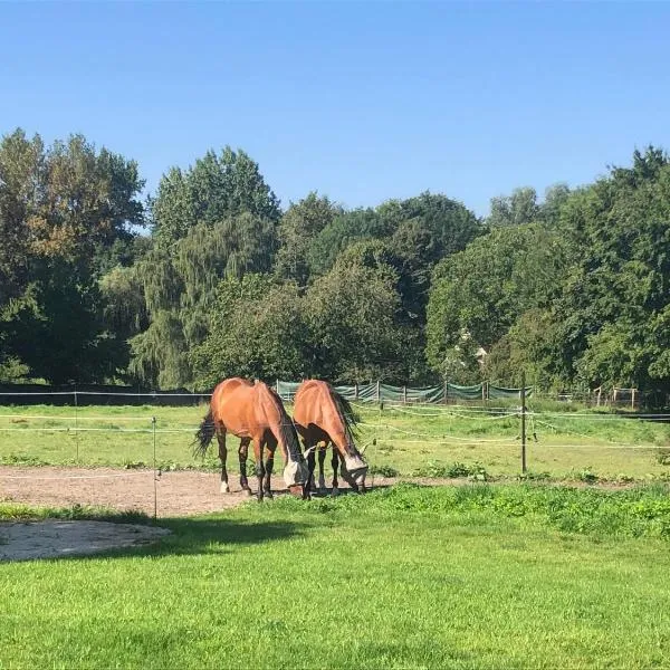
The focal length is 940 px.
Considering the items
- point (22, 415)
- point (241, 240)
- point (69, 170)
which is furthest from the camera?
point (69, 170)

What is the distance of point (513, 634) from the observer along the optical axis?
6852 millimetres

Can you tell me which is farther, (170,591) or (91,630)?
(170,591)

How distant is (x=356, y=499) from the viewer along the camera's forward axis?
1609 centimetres

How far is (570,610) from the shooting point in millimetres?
7785

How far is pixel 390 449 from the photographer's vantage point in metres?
26.5

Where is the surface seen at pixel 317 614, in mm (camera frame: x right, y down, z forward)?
(-136, 2192, 7398)

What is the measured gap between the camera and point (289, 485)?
1695 centimetres

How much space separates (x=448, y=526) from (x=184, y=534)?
384 cm

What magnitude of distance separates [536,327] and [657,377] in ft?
40.5

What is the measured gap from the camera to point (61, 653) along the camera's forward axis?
6.12 m

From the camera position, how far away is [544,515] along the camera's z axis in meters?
14.2

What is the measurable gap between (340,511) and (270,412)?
3.21 metres

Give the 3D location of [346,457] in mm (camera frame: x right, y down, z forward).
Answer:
(218, 2270, 17531)

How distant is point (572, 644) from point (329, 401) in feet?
39.3

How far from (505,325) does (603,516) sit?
5195cm

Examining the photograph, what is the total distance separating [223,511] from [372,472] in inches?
212

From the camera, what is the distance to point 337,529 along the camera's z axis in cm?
1343

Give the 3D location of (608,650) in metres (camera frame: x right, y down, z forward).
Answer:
(1.88, 2.17, 6.49)

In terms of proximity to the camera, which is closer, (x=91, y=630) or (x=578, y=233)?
(x=91, y=630)

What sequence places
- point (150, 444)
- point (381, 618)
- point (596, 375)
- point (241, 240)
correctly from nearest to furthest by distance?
point (381, 618)
point (150, 444)
point (596, 375)
point (241, 240)

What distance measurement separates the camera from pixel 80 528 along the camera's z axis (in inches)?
518
